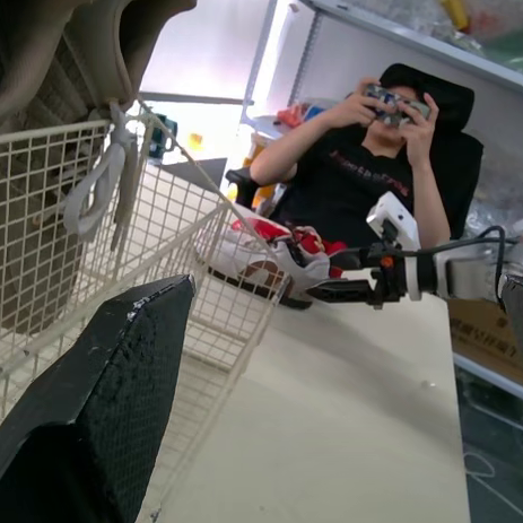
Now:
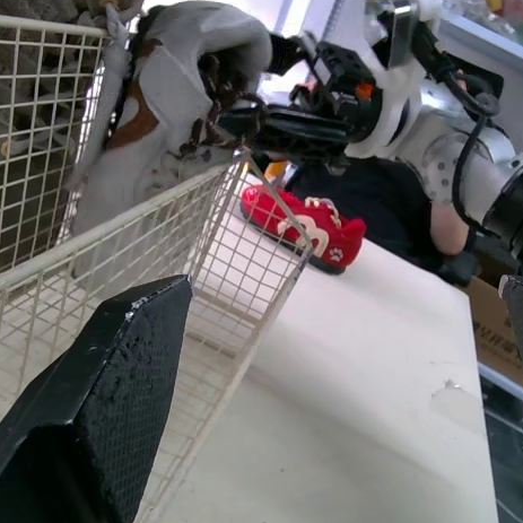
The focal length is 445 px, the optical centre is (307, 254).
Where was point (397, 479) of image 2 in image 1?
[375, 468]
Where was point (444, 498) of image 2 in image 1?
[418, 482]
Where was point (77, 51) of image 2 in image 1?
[89, 140]
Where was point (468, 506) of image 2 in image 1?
[440, 488]
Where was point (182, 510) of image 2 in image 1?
[191, 500]
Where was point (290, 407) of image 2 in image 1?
[280, 412]
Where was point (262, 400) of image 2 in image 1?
[255, 408]
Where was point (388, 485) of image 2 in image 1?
[367, 473]
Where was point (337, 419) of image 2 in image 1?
[322, 421]
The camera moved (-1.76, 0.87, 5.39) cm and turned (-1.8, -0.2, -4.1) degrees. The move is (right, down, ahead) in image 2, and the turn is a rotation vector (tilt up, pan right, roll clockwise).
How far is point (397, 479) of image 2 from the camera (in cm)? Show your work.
Same point in image 1: (375, 468)
Lens distortion: small
Corrected for the turn = (375, 468) rotated by (1.8, 0.2, 4.1) degrees = (361, 455)
Shift in x = 361 - 397 = -36 px
Pixels from centre = 361 - 307 = 54 px
Depth = (focal length × move right - pixels from centre × move ahead) / shift = (445 × (-1.76) - 54 × 5.39) / (-36) = (-783.2 - 291.06) / (-36) = -1074.26 / (-36) = 29.8 cm
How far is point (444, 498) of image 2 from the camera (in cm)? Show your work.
Same point in image 1: (418, 482)
Lens distortion: small
Corrected for the turn = (418, 482) rotated by (1.8, 0.2, 4.1) degrees = (402, 472)
Shift in x = 402 - 444 = -42 px
Pixels from centre = 402 - 307 = 95 px
Depth = (focal length × move right - pixels from centre × move ahead) / shift = (445 × (-1.76) - 95 × 5.39) / (-42) = (-783.2 - 512.05) / (-42) = -1295.25 / (-42) = 30.8 cm
